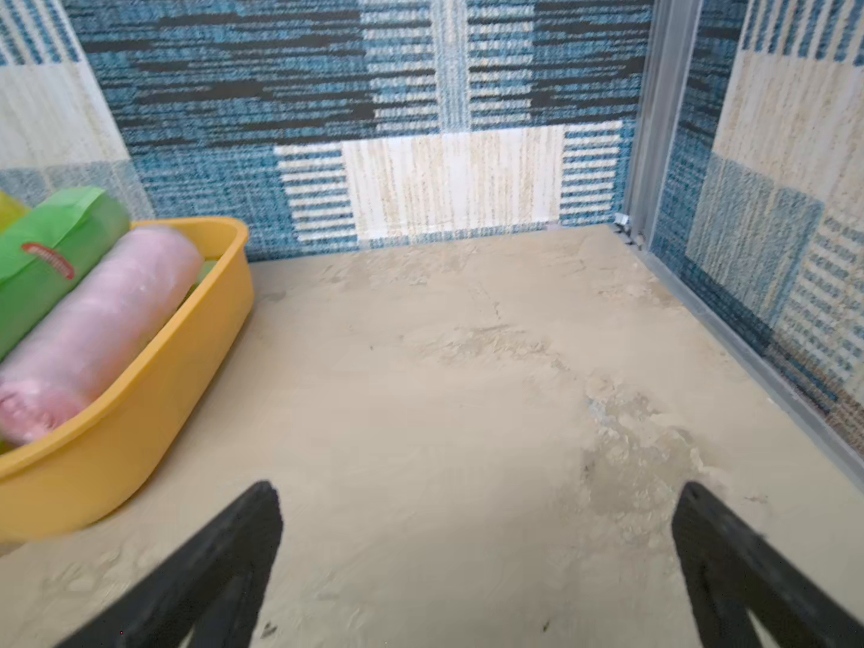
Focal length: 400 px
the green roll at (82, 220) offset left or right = Left 10 in
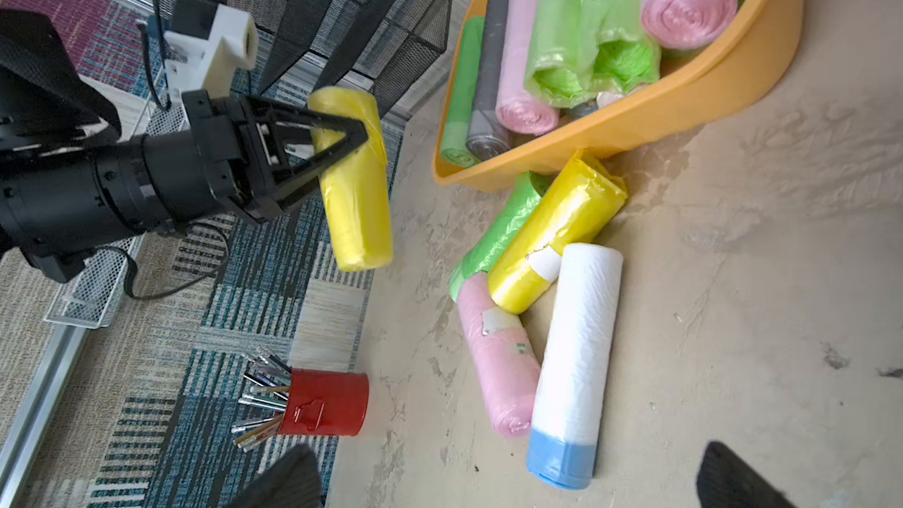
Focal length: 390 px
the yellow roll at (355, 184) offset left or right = Left 5 in
